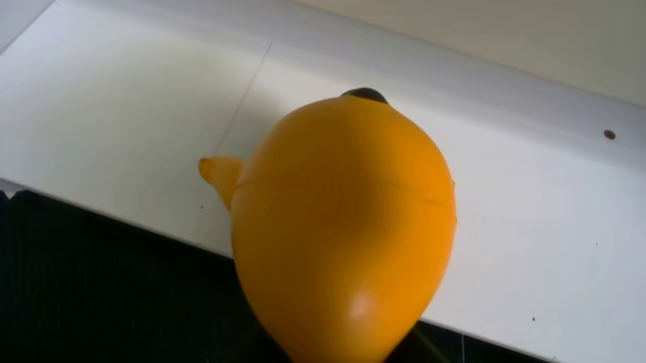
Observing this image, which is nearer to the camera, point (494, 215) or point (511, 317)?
point (511, 317)

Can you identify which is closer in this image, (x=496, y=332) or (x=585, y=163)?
(x=496, y=332)

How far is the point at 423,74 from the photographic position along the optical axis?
236mm

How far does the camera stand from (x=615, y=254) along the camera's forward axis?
191 mm

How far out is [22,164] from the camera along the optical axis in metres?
0.18

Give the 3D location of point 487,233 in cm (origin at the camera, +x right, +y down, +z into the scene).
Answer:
(10.0, 3.0, 19.0)

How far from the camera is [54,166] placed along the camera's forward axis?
0.19 meters

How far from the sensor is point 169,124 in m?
0.20

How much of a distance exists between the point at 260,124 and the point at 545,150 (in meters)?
0.19

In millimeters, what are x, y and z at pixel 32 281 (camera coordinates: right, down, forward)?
(-148, 52, 169)

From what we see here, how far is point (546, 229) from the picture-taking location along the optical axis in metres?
0.19

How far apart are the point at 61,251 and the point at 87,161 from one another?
0.05 metres

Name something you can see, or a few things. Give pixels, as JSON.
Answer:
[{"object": "smooth orange egg-shaped toy", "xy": [343, 231]}]

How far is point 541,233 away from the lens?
19.3 centimetres

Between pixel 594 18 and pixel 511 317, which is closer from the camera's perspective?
pixel 511 317

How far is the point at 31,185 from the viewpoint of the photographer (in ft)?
0.59

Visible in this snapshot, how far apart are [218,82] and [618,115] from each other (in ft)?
0.93

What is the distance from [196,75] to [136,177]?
81 mm
